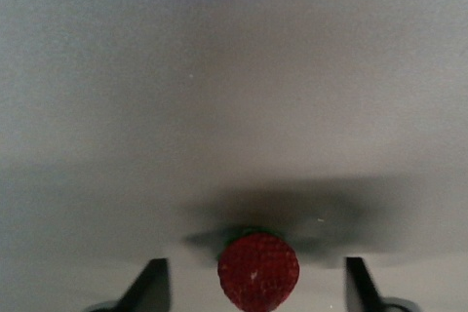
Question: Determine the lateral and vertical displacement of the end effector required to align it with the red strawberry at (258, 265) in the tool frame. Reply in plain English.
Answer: Shift 2 mm right and 13 mm up.

